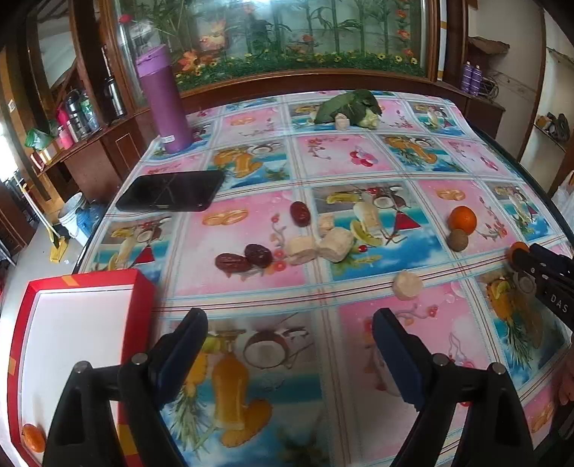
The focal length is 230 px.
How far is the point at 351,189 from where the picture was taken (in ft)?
0.870

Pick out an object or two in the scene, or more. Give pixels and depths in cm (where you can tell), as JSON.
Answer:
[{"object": "black phone", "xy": [172, 190], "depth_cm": 28.5}, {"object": "red tray", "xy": [81, 282]}, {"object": "purple bottle", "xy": [162, 100], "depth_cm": 32.4}, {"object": "lone pale chunk", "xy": [407, 285], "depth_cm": 16.5}]

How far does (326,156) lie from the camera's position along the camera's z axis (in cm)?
32.3

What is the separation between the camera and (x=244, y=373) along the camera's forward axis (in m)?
0.143

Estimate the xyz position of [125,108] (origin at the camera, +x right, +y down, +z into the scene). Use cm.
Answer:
(-100.3, -79.7, 103.1)

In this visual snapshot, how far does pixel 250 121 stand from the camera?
0.448 m

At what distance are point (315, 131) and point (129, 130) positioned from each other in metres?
1.259

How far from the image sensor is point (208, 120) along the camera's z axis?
0.471 m

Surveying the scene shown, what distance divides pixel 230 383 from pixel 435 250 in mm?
219

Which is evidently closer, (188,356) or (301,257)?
(188,356)

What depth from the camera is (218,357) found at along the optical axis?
0.152 m

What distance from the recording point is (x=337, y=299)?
178 mm

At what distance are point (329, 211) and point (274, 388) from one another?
0.588 ft

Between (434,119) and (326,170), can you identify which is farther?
(434,119)

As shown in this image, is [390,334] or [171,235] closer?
[390,334]

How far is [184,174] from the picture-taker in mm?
308

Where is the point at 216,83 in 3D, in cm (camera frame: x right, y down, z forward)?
(-36.9, -79.6, 100.1)

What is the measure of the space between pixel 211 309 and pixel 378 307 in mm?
137
